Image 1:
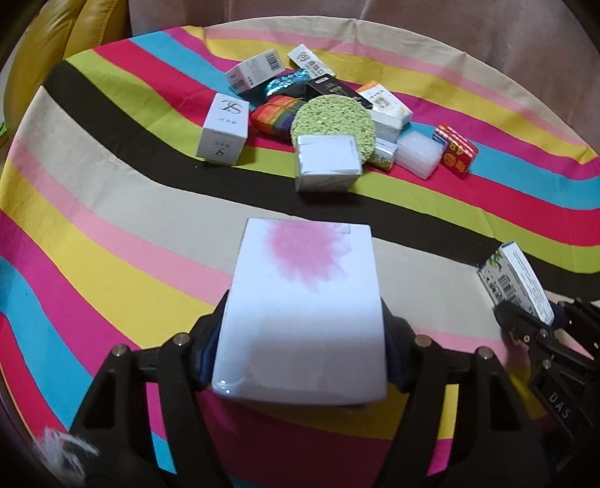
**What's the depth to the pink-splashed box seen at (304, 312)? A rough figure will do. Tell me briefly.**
Looks like 9 centimetres.

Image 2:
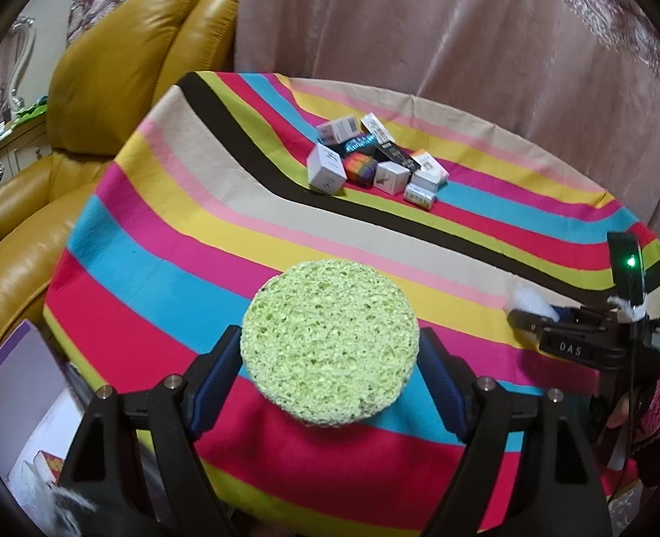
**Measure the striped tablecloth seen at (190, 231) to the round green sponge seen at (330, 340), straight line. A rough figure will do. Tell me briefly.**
I'd say 24 centimetres.

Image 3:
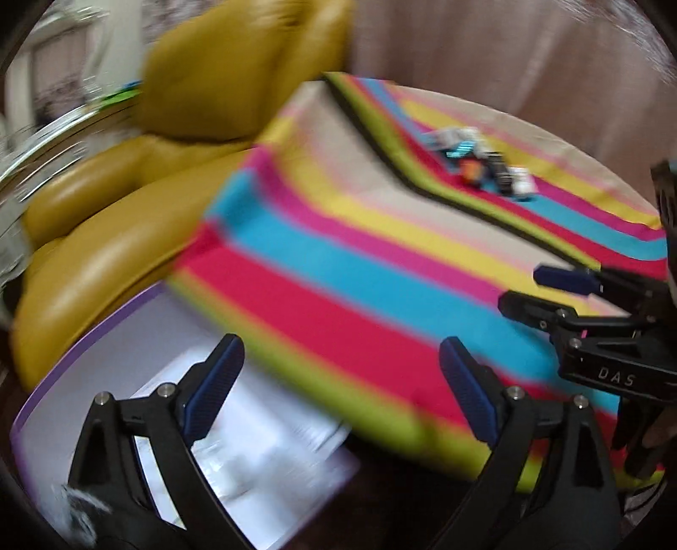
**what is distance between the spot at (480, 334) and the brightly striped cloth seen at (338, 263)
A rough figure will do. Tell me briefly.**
That's roughly 15 centimetres.

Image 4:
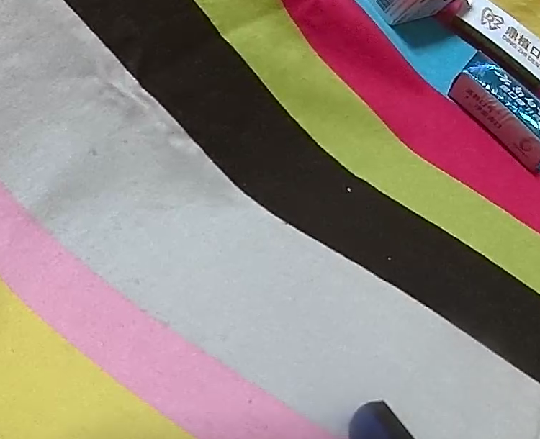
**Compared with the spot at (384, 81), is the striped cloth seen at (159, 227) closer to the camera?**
Yes.

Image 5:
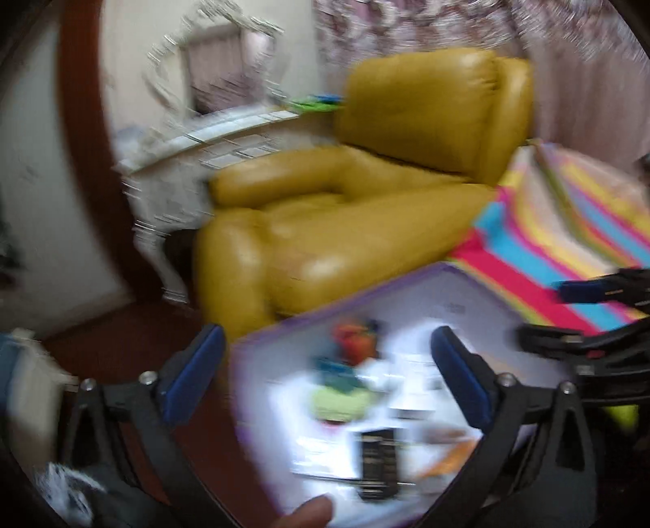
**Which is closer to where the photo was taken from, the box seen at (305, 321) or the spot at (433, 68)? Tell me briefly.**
I'd say the box seen at (305, 321).

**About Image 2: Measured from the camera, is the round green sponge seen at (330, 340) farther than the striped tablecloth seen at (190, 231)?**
No.

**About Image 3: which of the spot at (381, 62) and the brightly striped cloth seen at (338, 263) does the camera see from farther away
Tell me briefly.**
The spot at (381, 62) is the farther one.

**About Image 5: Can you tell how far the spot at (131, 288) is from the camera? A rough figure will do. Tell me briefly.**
The camera is 123 centimetres from the spot at (131, 288).

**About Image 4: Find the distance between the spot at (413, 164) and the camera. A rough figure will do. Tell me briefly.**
19 centimetres from the camera.

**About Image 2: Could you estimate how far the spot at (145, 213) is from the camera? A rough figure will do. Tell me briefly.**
Somewhere near 25 centimetres.

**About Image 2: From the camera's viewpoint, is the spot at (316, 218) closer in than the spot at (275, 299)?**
No.

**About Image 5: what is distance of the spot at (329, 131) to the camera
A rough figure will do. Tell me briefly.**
104 centimetres or so.

